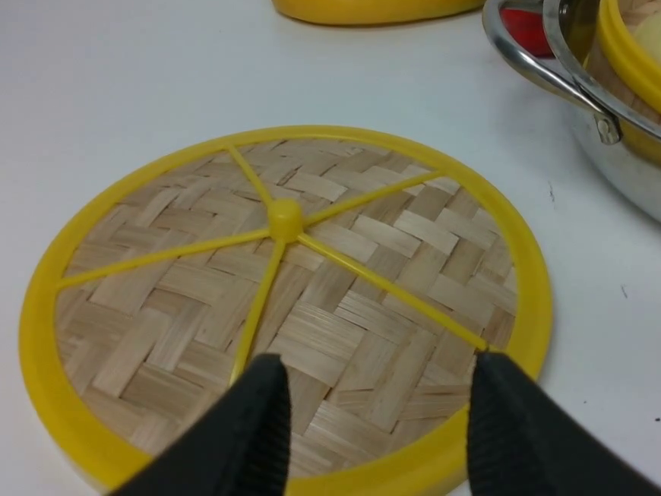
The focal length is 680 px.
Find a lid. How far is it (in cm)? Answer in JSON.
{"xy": [312, 244], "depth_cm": 28.1}
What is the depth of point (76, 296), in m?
0.279
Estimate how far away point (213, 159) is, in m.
0.348
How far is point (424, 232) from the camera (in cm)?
29.9
